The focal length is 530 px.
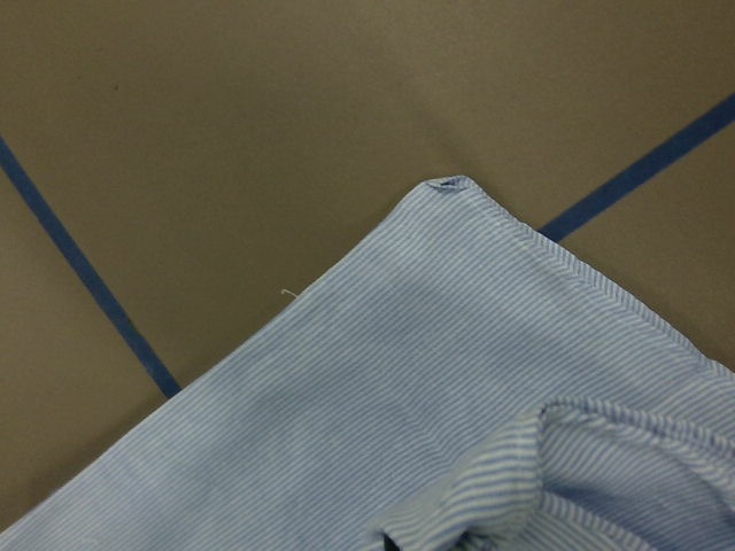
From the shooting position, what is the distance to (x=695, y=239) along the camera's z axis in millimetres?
230

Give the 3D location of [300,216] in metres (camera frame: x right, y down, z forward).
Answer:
(-0.033, -0.028, 0.258)

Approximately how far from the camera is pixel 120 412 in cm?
28.1

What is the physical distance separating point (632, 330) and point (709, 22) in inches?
5.34

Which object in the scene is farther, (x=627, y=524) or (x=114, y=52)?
(x=114, y=52)

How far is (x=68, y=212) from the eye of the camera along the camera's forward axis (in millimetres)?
279

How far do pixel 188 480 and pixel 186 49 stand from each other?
219 mm

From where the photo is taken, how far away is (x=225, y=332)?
0.882 ft

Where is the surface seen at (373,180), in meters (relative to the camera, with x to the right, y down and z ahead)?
(0.002, -0.044, 0.251)

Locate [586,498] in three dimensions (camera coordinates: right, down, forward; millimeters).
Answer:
(92, 96, 226)

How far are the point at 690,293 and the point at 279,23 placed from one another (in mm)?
225

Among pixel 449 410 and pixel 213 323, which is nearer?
pixel 449 410

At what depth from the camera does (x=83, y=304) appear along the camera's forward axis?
280 mm

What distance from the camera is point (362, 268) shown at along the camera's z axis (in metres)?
0.251

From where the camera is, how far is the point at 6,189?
283 mm

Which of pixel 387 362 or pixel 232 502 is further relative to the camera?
pixel 232 502

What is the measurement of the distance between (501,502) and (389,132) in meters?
0.163

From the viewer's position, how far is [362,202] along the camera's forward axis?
253 millimetres

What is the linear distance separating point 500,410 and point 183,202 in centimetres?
18.4

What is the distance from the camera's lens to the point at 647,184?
23.2 centimetres

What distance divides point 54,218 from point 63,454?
5.03 inches
